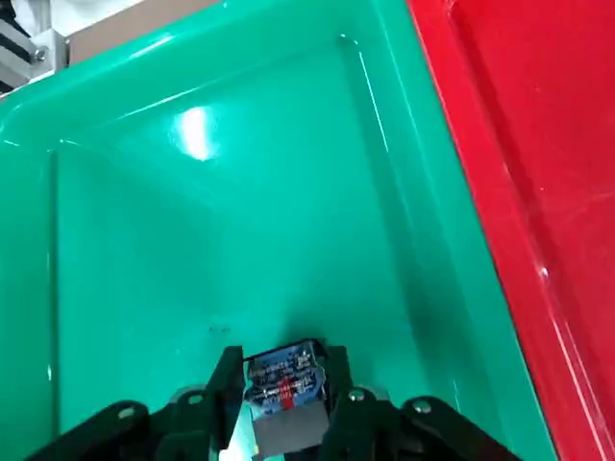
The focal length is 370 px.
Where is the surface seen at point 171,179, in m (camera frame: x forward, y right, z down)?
(0.221, -0.082, -0.032)

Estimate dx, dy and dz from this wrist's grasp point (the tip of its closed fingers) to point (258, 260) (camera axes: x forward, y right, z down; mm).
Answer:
(40, -18, -40)

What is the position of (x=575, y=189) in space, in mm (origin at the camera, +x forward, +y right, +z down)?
(163, 118, -19)

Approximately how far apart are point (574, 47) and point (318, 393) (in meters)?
0.197

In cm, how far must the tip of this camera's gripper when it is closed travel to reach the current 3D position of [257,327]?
3.7

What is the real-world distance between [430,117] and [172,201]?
14.7 centimetres

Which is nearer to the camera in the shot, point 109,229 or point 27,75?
point 109,229

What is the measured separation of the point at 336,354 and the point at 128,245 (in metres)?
0.148

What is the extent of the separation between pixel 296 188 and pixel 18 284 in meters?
0.172

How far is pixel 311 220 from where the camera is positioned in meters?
0.192

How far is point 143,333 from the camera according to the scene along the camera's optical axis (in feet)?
0.669

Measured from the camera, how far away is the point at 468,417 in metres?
0.150

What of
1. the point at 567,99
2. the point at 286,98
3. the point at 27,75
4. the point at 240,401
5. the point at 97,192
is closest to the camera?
the point at 240,401

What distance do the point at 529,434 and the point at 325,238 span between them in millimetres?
113

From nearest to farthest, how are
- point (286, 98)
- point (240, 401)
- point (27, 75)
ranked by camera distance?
point (240, 401)
point (286, 98)
point (27, 75)

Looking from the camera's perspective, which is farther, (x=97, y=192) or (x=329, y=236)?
(x=97, y=192)

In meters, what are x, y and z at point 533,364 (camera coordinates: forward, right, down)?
(0.147, 0.090, 0.053)

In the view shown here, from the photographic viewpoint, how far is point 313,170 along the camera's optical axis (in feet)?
0.648

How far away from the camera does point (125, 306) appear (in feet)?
0.692

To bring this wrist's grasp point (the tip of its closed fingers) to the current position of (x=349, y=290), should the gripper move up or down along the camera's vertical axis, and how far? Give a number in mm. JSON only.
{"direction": "up", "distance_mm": 27}

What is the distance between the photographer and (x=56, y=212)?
239mm

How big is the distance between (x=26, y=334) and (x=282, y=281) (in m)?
0.152

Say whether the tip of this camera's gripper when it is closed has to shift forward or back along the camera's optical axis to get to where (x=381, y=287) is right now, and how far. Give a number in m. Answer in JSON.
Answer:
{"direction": "forward", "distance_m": 0.020}

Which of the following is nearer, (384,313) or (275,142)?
(384,313)

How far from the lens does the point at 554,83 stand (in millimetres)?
175

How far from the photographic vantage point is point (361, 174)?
0.190 metres

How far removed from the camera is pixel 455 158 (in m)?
0.152
